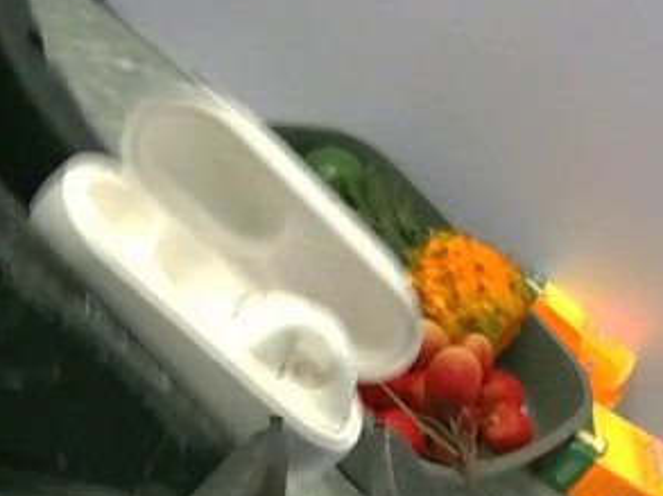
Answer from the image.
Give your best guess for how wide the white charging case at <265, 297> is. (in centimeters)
around 4.0 centimeters

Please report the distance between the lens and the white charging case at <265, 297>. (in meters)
around 0.157 meters

